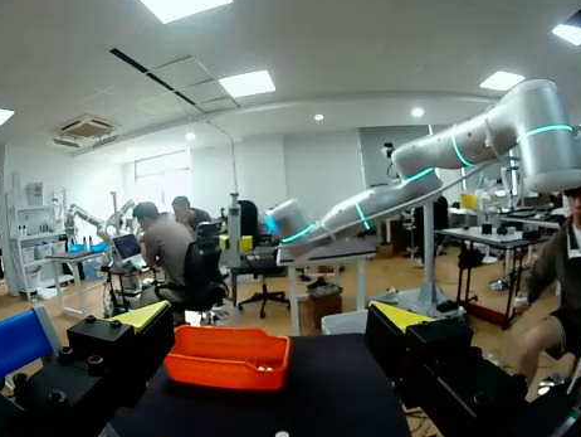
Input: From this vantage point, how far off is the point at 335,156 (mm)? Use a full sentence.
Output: From the lens, the point at 335,156 is about 5262 mm away.
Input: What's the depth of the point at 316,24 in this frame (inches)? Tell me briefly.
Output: The point at 316,24 sits 74.3 in from the camera.
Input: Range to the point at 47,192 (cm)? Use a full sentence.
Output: The distance between the lens and the point at 47,192 is 324.2 cm.
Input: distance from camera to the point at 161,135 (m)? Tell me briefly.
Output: The depth of the point at 161,135 is 4.091 m.
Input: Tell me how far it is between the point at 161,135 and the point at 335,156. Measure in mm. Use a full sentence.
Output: A straight line from the point at 161,135 to the point at 335,156 would be 3354 mm long.
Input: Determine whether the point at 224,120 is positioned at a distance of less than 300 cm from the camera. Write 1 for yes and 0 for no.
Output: 0
